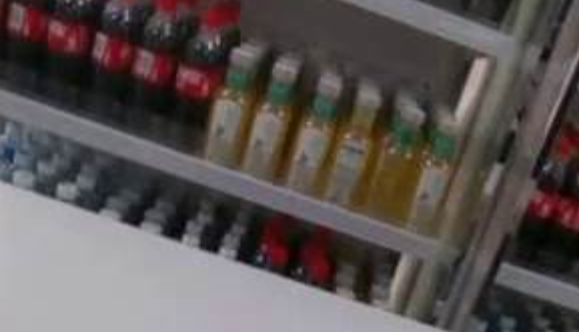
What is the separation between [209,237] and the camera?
1214mm

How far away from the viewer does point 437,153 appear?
1100mm

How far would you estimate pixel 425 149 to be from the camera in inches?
44.19

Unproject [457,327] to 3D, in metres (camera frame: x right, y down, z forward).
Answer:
(0.273, 0.261, 1.039)

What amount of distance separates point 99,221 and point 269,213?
745 millimetres

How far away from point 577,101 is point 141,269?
3.752 ft

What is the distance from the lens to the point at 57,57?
3.637ft

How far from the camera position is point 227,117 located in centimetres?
110.6

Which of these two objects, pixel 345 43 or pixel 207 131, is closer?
pixel 207 131

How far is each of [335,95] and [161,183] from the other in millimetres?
441

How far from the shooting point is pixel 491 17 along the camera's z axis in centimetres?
109.5

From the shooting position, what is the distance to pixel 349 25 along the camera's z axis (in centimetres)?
140.3

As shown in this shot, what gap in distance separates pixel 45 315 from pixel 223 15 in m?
0.797

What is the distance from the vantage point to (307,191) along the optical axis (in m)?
1.121

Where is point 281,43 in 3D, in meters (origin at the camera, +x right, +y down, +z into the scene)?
(-0.013, -0.239, 1.336)

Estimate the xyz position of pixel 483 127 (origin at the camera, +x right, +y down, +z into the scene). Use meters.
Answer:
(0.322, -0.064, 1.084)

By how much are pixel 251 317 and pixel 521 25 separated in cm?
77.1

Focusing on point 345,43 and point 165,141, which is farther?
point 345,43

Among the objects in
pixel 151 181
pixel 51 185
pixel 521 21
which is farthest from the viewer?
pixel 151 181

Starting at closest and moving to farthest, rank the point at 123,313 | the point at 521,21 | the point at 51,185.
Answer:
the point at 123,313
the point at 521,21
the point at 51,185

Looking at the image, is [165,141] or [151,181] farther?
[151,181]

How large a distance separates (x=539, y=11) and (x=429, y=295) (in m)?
0.487

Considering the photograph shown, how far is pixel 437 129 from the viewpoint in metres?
1.102
